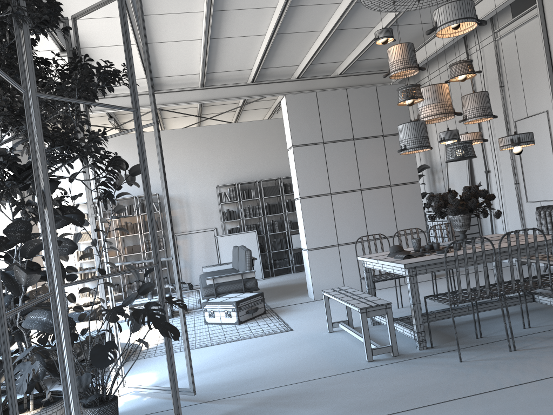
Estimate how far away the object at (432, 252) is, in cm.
492.4
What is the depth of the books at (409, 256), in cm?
474.3
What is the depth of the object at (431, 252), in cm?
483.6
